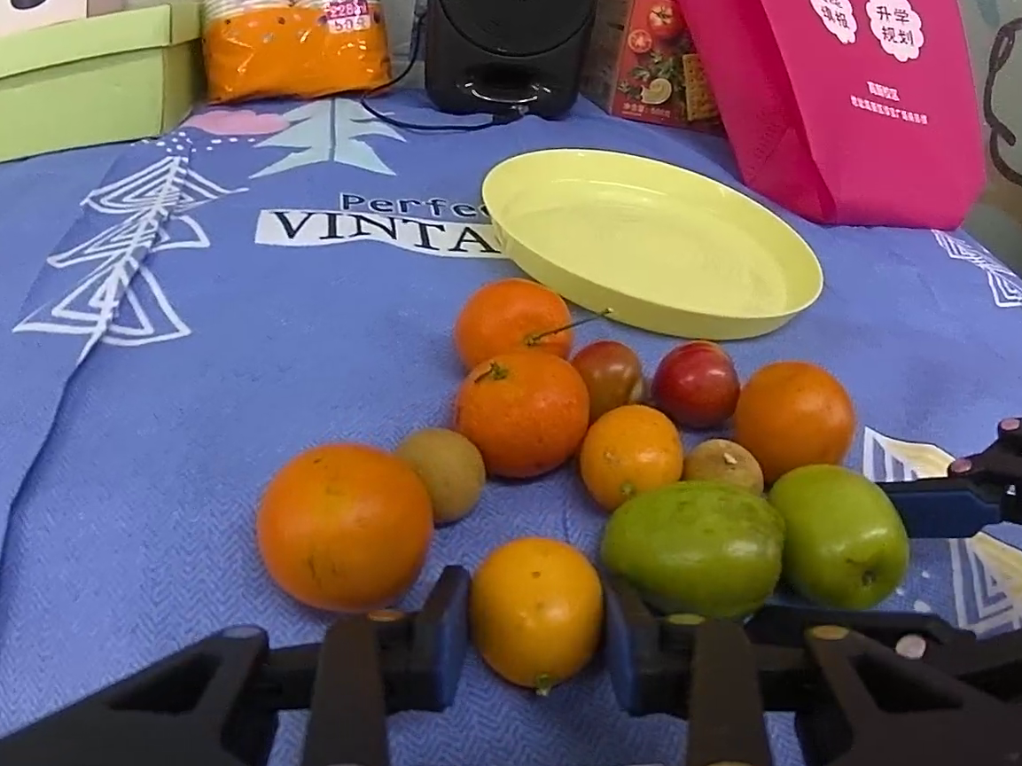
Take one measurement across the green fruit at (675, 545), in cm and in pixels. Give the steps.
Physical span ≈ 4.7 cm
Edges: (602, 539), (781, 555)
Apparent span = √((781 - 602)² + (555 - 539)²) = 180 px
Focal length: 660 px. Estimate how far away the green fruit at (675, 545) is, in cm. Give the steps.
Depth = focal length × physical span / apparent span = 660 × 4.7 / 180 = 17.2 cm
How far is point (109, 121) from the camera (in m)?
0.344
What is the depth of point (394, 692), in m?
0.104
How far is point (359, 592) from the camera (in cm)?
14.3
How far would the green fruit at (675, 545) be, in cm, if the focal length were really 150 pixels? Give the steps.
Depth = focal length × physical span / apparent span = 150 × 4.7 / 180 = 3.9 cm
